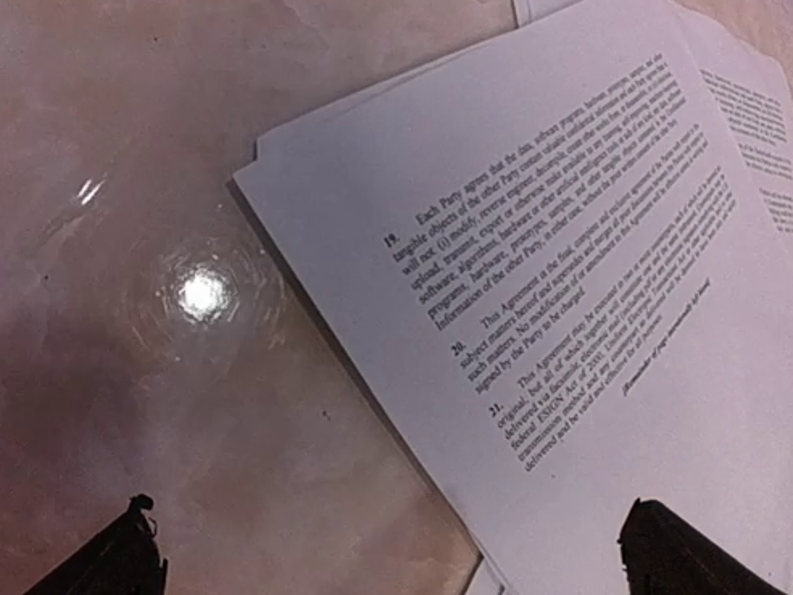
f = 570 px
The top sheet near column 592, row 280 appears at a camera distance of 7.0 inches.
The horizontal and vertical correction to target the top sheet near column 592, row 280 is 2.7 inches to the right and 0.1 inches up.
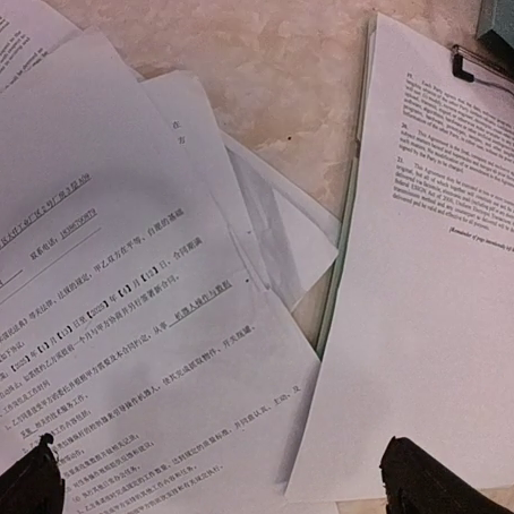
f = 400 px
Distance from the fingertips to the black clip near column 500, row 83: 11.8 inches.
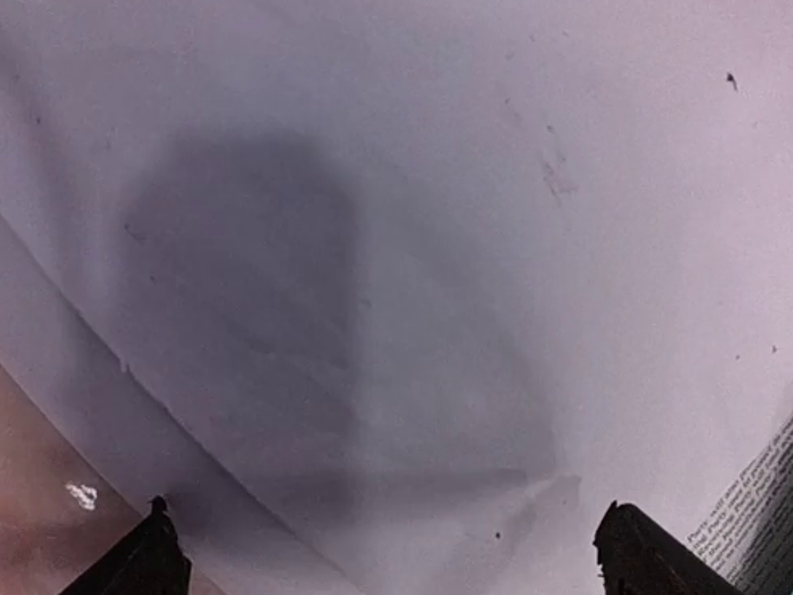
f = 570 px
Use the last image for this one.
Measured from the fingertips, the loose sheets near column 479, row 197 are 2.6 inches away.
